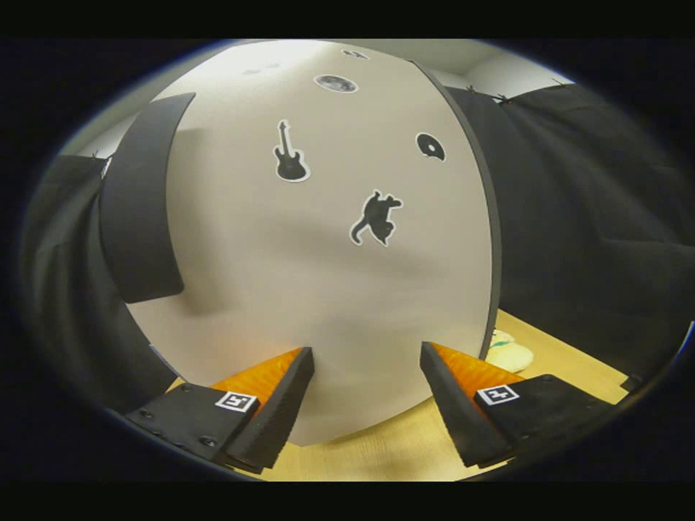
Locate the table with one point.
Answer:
(567, 362)

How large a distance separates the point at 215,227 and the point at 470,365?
0.161 m

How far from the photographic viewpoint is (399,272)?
16.1 cm

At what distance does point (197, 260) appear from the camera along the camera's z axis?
11.3 centimetres

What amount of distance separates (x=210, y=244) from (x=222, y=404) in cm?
9.2

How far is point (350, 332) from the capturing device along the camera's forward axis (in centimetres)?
15.1

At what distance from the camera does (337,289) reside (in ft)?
0.477

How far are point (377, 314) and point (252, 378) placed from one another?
94 millimetres

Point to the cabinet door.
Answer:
(329, 290)

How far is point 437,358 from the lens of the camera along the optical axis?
11.7cm

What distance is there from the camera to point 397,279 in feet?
0.526

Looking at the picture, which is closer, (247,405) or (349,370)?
(247,405)

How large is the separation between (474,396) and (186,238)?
6.46 inches

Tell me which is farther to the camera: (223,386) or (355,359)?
(355,359)

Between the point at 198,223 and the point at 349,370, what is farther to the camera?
the point at 349,370

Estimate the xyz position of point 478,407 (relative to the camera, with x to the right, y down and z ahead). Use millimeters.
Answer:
(48, 63, 61)

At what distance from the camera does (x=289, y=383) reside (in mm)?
98

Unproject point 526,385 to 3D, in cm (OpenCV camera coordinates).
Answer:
(7.2, 5.8, 6.2)

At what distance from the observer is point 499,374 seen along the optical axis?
0.084m
